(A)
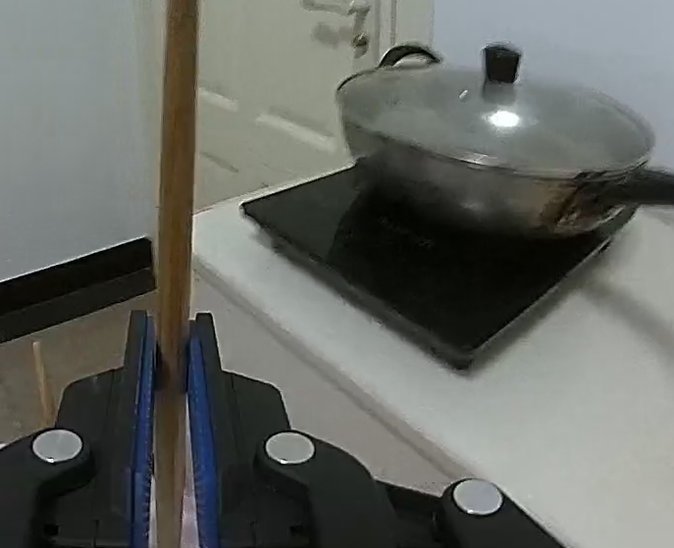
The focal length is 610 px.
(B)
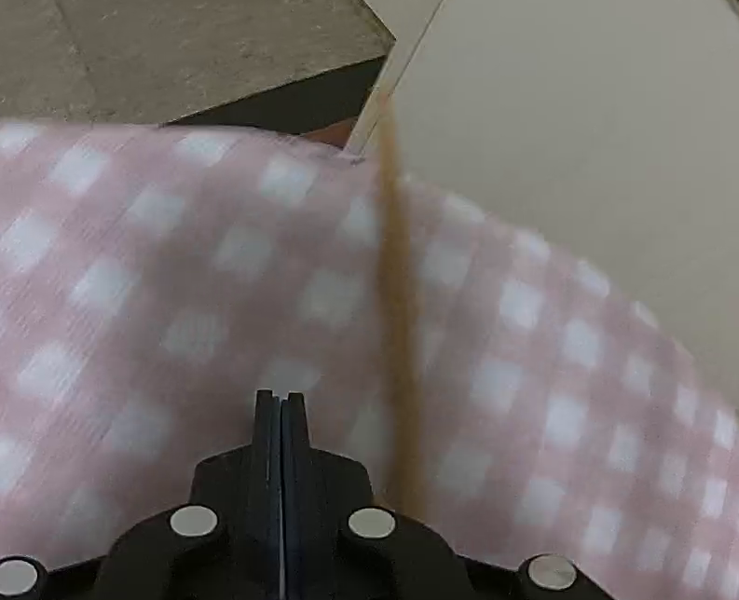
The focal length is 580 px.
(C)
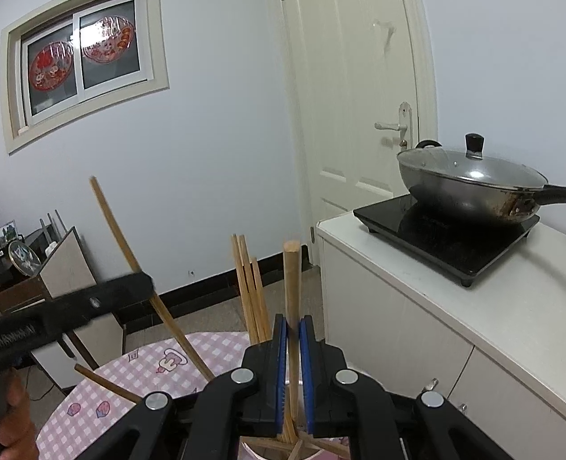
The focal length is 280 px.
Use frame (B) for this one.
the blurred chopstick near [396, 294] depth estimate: 14.4 cm
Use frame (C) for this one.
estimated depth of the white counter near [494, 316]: 27.3 cm
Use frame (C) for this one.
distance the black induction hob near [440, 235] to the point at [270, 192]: 134.9 cm
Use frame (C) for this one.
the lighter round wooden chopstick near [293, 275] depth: 10.6 cm
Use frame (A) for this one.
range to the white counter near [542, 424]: 42.0 cm
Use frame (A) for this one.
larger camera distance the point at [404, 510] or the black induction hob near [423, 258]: the black induction hob near [423, 258]
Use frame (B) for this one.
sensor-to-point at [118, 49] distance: 93.8 cm
